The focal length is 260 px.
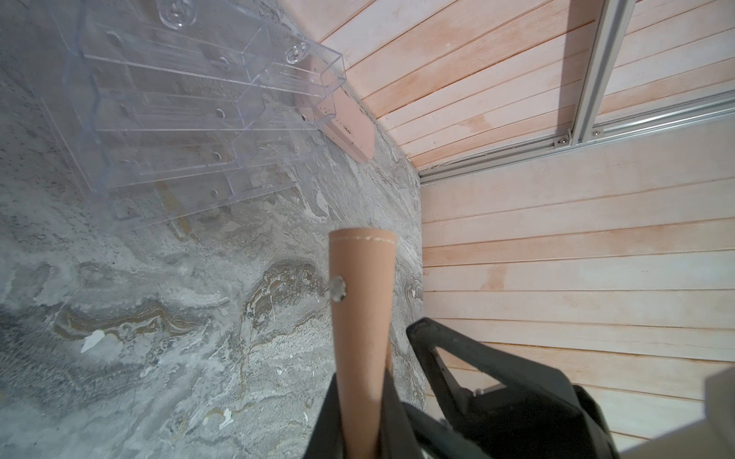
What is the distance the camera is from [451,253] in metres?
0.717

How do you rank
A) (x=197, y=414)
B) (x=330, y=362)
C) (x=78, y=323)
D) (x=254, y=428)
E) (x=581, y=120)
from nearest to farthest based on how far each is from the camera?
1. (x=78, y=323)
2. (x=197, y=414)
3. (x=254, y=428)
4. (x=330, y=362)
5. (x=581, y=120)

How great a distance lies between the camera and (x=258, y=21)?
290mm

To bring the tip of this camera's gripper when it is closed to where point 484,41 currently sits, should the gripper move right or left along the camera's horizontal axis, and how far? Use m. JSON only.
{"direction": "right", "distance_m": 0.199}

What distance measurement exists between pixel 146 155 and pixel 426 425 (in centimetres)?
24.4

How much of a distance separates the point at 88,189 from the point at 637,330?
82.6 cm

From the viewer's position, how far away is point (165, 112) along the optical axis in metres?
0.204

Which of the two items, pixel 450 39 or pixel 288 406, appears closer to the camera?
pixel 288 406

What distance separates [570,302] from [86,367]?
0.757 meters

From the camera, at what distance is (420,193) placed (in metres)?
0.721

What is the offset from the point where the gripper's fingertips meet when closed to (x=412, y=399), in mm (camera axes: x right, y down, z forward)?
(109, 274, 446)

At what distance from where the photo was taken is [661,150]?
53.6 centimetres

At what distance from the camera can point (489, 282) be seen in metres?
0.658

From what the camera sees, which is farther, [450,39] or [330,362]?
[450,39]

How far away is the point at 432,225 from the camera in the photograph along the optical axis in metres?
0.761

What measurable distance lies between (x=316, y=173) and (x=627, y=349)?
679mm

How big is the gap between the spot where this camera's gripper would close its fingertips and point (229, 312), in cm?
18.0

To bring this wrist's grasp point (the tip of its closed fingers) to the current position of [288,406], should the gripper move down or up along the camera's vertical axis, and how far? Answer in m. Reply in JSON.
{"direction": "down", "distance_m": 0.121}

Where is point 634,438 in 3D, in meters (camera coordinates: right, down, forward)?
(0.520, 0.359, 0.485)

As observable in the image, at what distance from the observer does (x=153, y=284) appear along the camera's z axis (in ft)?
0.611

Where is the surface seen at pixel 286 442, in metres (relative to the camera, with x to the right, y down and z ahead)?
(-0.077, 0.204, 0.269)

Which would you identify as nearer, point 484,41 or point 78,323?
point 78,323

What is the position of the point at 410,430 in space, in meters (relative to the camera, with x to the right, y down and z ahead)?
(0.013, 0.046, 0.065)

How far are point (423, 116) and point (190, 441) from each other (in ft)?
1.993

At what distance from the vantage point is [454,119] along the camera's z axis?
1.911ft

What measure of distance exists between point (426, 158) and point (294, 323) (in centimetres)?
58.2

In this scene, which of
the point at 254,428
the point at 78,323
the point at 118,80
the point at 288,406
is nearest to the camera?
the point at 78,323
